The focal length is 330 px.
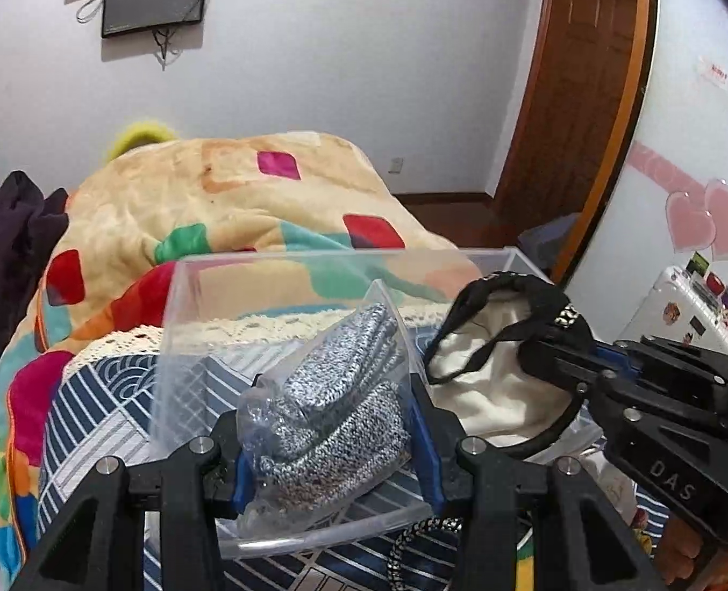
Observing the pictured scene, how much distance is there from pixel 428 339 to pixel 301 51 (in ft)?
4.516

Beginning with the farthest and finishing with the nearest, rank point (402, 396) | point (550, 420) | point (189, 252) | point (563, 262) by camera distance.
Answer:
1. point (563, 262)
2. point (189, 252)
3. point (550, 420)
4. point (402, 396)

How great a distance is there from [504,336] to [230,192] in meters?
0.506

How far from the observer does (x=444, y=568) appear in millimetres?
127

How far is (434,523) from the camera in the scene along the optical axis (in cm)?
14.6

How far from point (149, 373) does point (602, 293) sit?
1.397 meters

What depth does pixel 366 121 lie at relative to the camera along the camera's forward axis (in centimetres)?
146.8

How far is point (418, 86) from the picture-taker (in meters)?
1.446

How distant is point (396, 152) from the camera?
1679 millimetres

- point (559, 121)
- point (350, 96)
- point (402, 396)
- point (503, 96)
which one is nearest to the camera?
point (402, 396)

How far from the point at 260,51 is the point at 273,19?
0.516ft

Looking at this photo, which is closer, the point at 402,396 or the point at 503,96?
the point at 402,396

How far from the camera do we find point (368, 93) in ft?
4.487

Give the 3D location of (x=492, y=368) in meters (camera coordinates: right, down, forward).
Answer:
(0.060, 0.034, 0.143)

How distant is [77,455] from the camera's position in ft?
0.404

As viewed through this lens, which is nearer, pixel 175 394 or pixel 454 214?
pixel 175 394

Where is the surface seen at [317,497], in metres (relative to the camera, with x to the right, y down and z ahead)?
(-0.012, 0.057, 0.081)

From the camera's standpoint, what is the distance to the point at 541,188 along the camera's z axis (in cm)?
178.5

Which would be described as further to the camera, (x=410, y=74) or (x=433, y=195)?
(x=433, y=195)

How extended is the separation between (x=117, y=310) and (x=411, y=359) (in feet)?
1.279

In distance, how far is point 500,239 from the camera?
1.854m

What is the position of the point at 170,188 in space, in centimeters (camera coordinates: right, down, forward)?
(-33.8, -19.1, 49.0)

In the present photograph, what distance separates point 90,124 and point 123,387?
1330 millimetres
